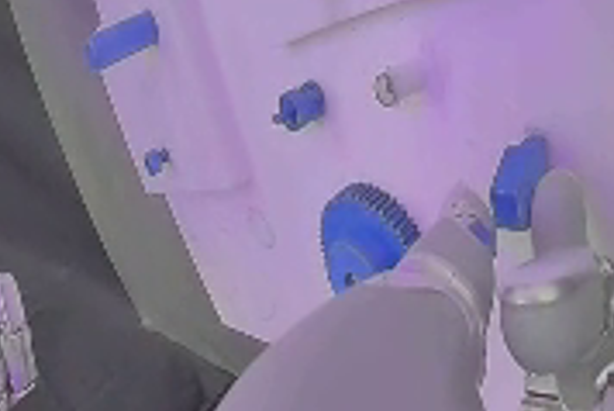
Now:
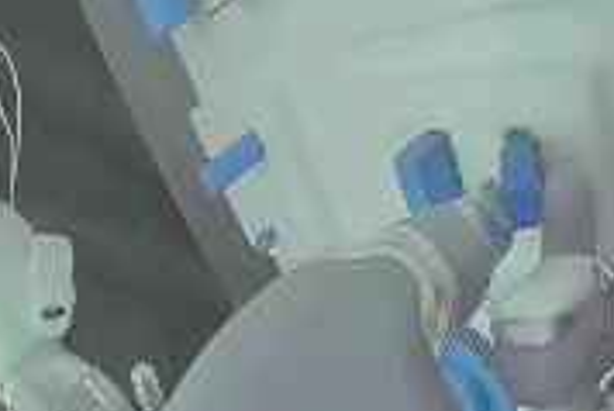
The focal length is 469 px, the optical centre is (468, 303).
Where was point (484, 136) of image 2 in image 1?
out of view
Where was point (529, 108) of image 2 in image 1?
out of view
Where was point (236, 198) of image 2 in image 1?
[131, 128]
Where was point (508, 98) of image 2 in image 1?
out of view
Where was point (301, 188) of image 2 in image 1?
[193, 64]
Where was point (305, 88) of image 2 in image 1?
out of view
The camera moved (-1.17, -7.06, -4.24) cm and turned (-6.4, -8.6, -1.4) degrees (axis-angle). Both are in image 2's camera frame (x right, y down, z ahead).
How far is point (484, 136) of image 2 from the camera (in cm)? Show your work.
Match in image 1: out of view, so can't triangulate
Depth ≈ 14.4 cm
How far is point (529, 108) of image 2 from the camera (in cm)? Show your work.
Match in image 1: out of view, so can't triangulate
Depth ≈ 12.7 cm
